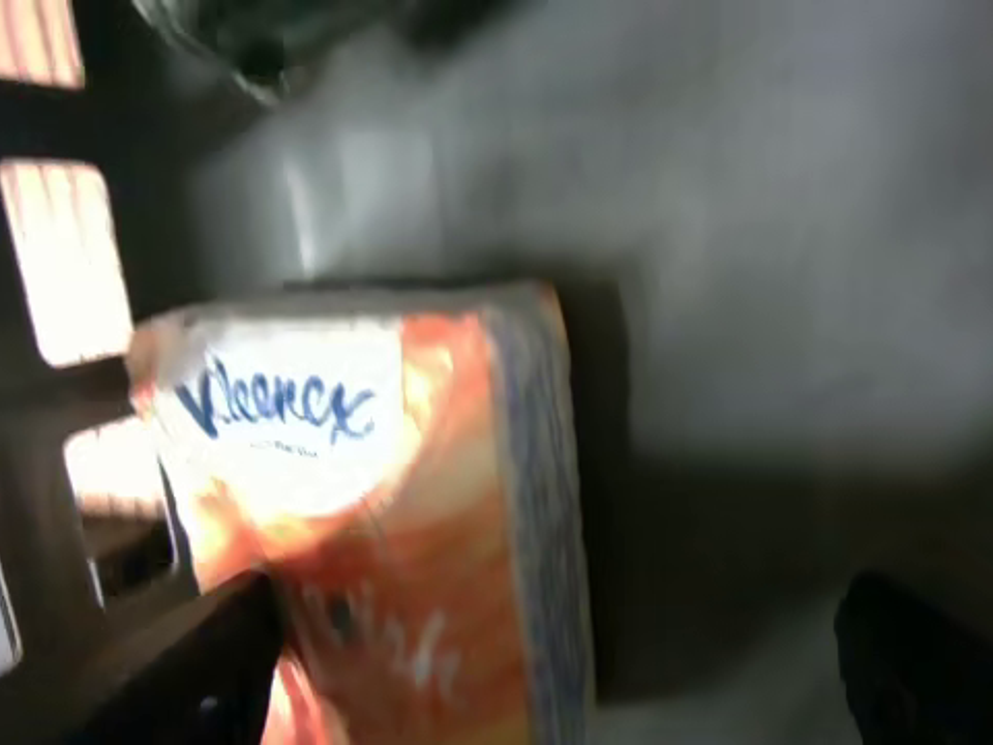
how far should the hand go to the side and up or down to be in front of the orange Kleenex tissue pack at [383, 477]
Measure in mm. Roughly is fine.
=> 19 millimeters left, 27 millimeters up.
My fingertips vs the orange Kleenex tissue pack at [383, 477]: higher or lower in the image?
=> Lower.
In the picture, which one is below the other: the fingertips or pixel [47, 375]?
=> The fingertips.
